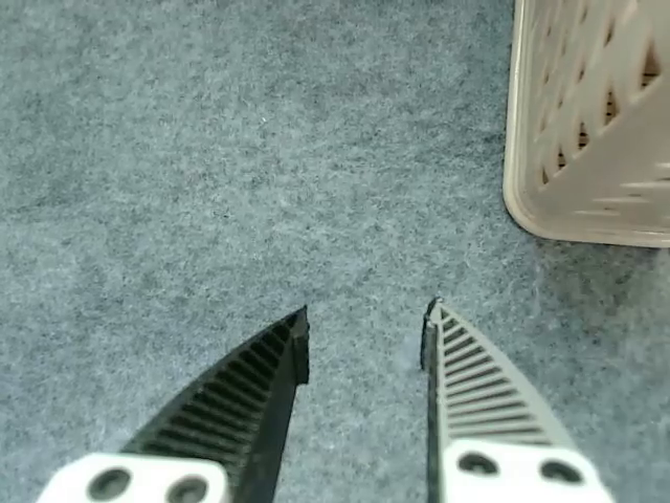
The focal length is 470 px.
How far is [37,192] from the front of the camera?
0.20 meters

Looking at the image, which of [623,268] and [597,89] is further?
[623,268]

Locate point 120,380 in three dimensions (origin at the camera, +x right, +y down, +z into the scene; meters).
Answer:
(-0.084, 0.051, 0.187)

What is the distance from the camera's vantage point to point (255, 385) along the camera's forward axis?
0.10m

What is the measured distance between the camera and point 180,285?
190 mm

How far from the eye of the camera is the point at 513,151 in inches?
6.99

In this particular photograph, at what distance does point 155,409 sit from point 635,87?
0.18 meters

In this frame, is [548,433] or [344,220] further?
[344,220]

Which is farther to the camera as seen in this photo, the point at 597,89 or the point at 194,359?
the point at 194,359

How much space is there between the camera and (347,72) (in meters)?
0.20

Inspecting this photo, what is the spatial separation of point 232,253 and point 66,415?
3.61 inches

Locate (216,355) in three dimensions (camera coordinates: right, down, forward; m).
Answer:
(-0.046, 0.041, 0.185)

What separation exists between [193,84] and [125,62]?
3.4 cm

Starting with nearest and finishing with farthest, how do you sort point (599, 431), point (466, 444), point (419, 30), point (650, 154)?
point (466, 444)
point (650, 154)
point (599, 431)
point (419, 30)

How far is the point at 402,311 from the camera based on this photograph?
17.9cm

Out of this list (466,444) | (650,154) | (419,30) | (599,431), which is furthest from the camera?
(419,30)

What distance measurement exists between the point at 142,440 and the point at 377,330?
10.7 centimetres

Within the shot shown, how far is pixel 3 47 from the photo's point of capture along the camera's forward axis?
0.712 ft

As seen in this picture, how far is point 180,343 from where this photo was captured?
0.612 feet

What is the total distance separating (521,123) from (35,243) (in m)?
0.20

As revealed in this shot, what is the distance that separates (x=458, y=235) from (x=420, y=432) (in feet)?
0.24

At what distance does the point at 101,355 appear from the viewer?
19.0cm

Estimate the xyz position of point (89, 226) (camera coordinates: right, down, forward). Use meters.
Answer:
(-0.102, -0.010, 0.199)
